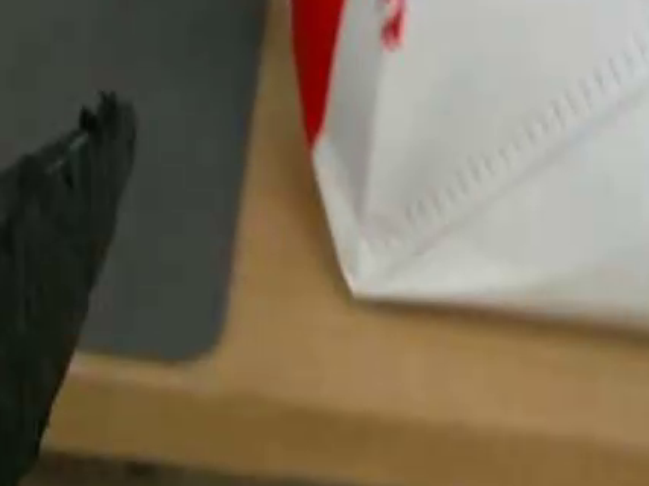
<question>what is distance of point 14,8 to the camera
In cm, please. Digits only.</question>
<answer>38.1</answer>
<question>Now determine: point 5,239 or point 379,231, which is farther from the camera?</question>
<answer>point 379,231</answer>
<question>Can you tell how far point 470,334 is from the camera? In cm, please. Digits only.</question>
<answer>25.3</answer>
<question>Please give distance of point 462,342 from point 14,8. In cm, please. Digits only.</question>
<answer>26.9</answer>
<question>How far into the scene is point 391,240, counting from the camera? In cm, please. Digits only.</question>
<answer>24.8</answer>
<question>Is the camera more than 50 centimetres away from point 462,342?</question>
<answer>no</answer>
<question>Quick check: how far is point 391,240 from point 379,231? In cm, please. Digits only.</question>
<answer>0.5</answer>
